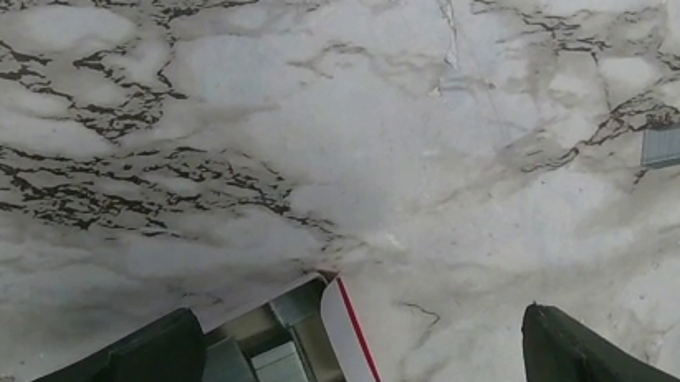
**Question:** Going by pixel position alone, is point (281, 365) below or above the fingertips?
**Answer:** below

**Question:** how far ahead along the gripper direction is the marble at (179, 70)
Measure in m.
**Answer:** about 0.041 m

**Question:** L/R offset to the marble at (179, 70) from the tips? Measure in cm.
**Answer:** 4.0 cm left

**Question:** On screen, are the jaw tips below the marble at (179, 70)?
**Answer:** yes

